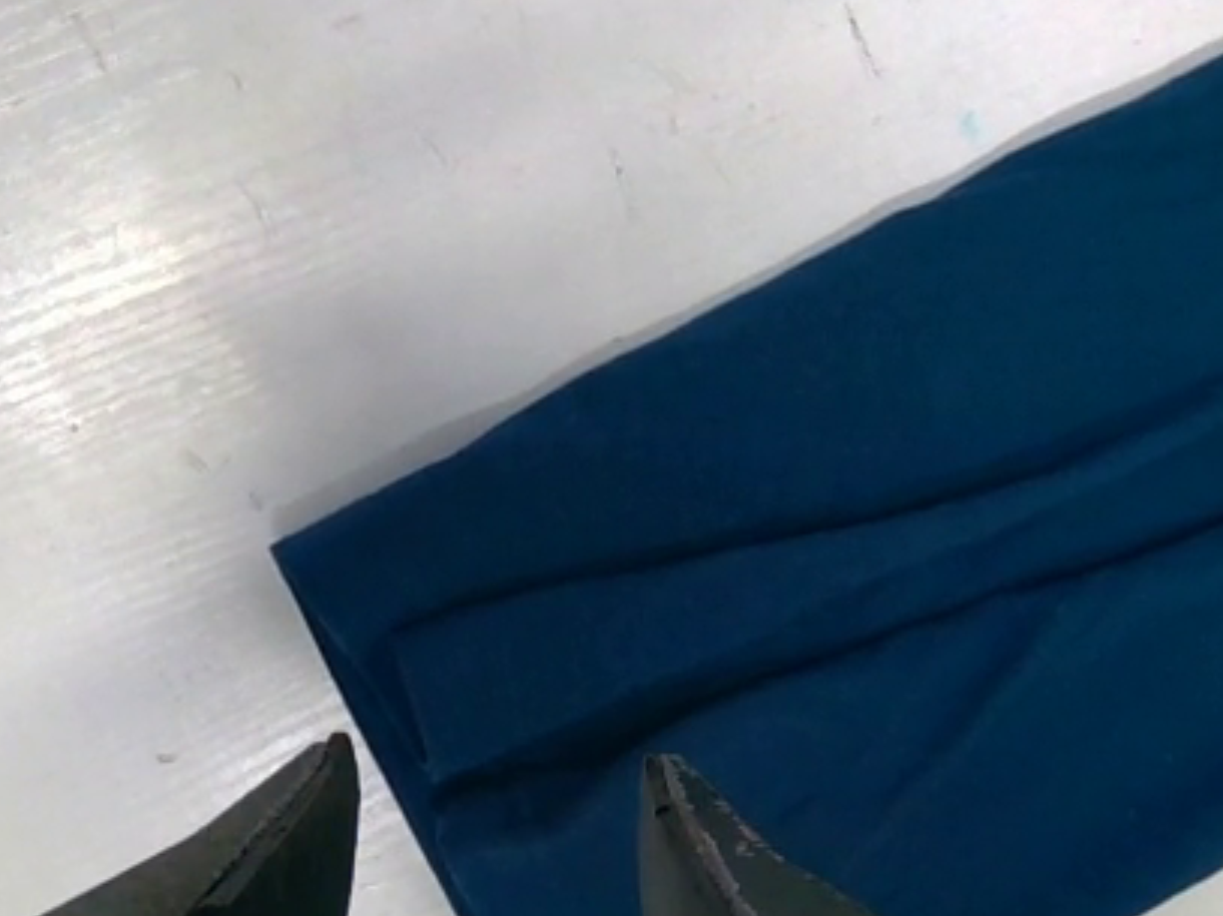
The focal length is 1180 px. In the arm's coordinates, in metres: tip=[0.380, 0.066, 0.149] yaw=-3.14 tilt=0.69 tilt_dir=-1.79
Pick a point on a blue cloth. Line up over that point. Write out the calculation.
Blue cloth: at (984, 542)
Going straight down, the gripper lands at: (423, 594)
Error right in the image ≈ 0.144 m
Error up in the image ≈ 0.010 m
Image right, in the arm's axes = (cos(yaw), sin(yaw)) = (cos(-3.14), sin(-3.14)) = (-1.000, -0.002)
Image up, in the arm's axes = (-sin(yaw), cos(yaw)) = (0.002, -1.000)
Move = error right · image right + error up · image up = 0.144 · (-1.000, -0.002) + 0.010 · (0.002, -1.000) = (-0.144, -0.010) m
Goal = tip + move = (0.380, 0.066) + (-0.144, -0.010) = (0.236, 0.056) m
Distance to move = √((-0.144)² + (-0.010)²) = 0.144 m
Already lined up (within 0.02 m)? 0.144 ≥ 0.02, so no
